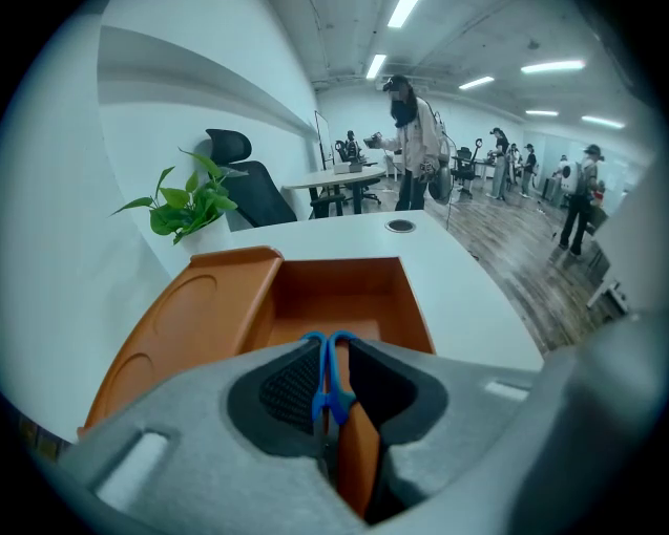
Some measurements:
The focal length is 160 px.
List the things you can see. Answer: Scissors, open box, lid, plant, desk, chairs, round table, people, ceiling lights
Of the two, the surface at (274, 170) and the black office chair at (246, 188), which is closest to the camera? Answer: black office chair at (246, 188)
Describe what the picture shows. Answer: Your gripper is holding blue-handled scissors over an open orange-brown box on a white desk, with a plant nearby and several people in the bright room beyond.
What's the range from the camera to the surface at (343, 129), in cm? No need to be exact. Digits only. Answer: 324
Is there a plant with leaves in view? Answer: Yes, there is a leafy green plant on the left.
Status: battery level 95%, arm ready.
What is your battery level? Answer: My battery level is 95%.
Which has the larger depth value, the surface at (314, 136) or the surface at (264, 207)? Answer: surface at (314, 136)
